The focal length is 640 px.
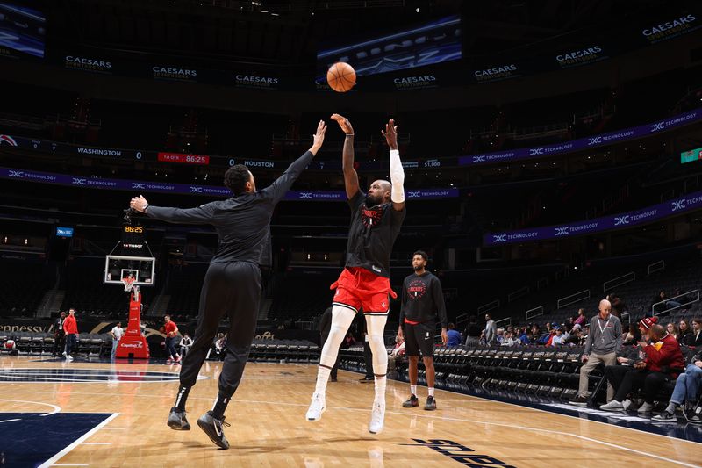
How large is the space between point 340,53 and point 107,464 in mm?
35030

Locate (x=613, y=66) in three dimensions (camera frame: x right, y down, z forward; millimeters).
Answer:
(14192, -9051, 34781)

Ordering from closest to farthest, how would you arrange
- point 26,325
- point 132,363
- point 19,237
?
point 132,363 < point 26,325 < point 19,237

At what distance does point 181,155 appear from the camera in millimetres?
38719

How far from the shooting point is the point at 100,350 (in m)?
25.0

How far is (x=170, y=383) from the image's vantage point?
1188cm

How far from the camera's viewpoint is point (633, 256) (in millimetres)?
29734

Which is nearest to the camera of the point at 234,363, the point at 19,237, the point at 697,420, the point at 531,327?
the point at 234,363

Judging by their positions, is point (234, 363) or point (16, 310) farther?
point (16, 310)

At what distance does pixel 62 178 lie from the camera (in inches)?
1435

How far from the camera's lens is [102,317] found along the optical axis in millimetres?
31969

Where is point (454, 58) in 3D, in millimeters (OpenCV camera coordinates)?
(5523, -9401, 34500)

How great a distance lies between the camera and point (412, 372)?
8.66 m

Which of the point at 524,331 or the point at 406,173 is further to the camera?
the point at 406,173

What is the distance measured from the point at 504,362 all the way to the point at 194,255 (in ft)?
92.4

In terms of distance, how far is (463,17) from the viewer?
3425 centimetres

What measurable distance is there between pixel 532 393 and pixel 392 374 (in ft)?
17.4

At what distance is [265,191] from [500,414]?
471cm

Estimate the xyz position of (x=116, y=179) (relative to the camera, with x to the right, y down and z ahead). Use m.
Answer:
(-13.72, -3.18, 37.66)

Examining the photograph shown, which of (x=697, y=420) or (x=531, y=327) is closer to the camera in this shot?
(x=697, y=420)

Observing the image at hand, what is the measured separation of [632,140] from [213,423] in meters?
32.7

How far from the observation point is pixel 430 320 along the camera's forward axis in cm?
874

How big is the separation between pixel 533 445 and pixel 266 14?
3290 centimetres
